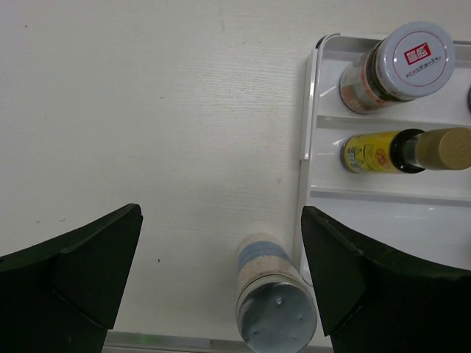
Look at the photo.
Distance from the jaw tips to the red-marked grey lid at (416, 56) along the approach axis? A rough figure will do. 15 centimeters
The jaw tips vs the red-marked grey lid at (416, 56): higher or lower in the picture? lower
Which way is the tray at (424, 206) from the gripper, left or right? right
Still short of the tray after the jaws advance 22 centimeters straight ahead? no
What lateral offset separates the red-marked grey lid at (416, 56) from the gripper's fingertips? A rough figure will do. right 16 centimeters
